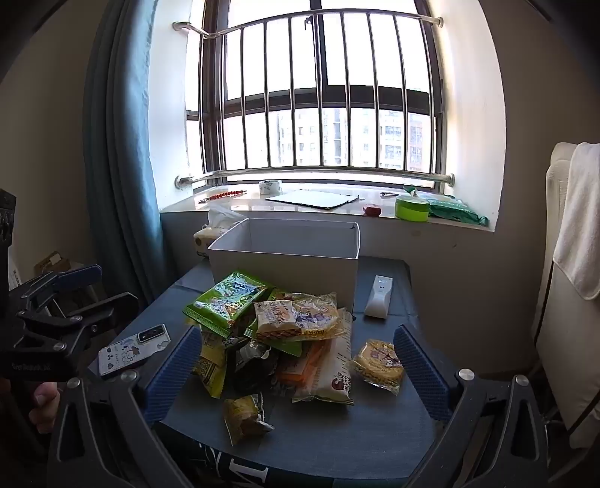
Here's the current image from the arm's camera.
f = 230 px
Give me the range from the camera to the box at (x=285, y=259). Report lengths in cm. 39.6 cm
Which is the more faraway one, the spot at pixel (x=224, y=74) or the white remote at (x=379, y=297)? the spot at pixel (x=224, y=74)
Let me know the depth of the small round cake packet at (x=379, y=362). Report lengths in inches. 11.2 in
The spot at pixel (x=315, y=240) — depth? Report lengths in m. 0.581 m
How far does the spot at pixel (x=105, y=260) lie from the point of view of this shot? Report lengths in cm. 75.0 cm
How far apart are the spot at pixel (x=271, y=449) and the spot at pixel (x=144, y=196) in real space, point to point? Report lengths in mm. 793 mm
